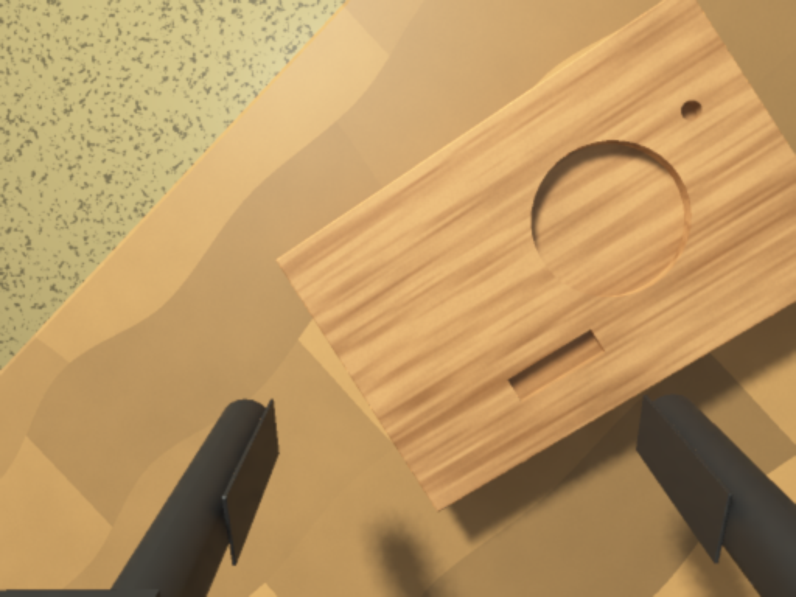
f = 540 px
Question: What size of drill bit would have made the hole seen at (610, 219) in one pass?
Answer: About 4 cm

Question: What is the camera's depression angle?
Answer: About 84 degrees

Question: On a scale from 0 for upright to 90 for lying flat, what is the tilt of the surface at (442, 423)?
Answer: About 90 degrees

